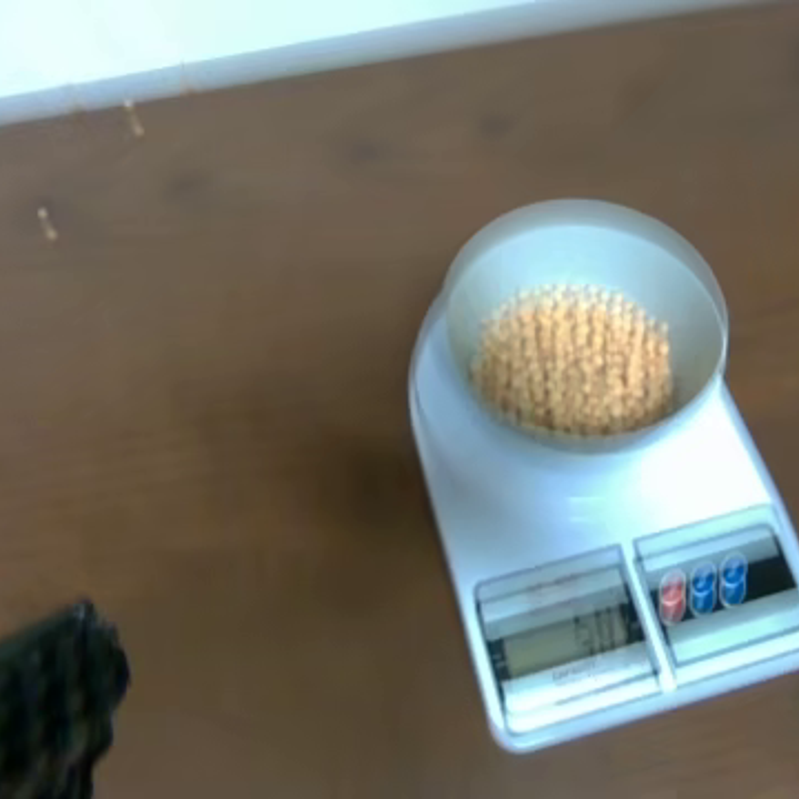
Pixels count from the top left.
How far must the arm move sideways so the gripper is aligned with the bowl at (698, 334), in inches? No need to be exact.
4 inches to the right, roughly.
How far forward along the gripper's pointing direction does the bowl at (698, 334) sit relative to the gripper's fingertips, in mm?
227 millimetres along the approach axis.
